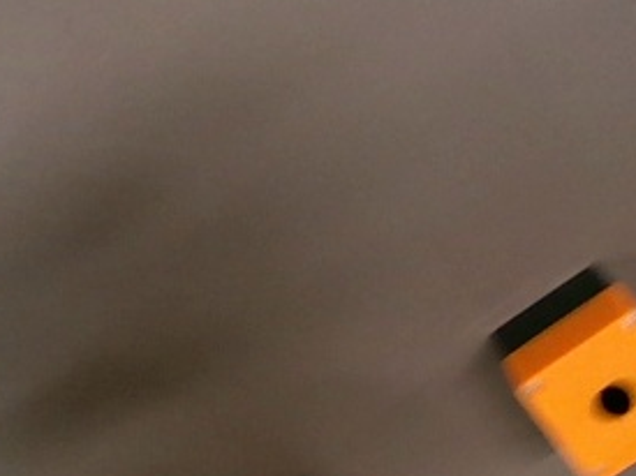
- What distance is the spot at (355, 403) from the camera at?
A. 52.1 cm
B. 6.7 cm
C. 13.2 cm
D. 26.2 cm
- A.
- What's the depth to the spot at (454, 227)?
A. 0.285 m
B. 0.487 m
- B.
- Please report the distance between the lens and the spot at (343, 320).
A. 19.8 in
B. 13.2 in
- A.
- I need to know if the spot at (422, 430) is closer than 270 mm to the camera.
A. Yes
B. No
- B.
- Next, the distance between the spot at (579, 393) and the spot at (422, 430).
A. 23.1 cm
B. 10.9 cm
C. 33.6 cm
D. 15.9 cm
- B.
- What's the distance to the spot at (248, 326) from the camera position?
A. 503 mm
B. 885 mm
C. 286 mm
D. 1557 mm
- A.
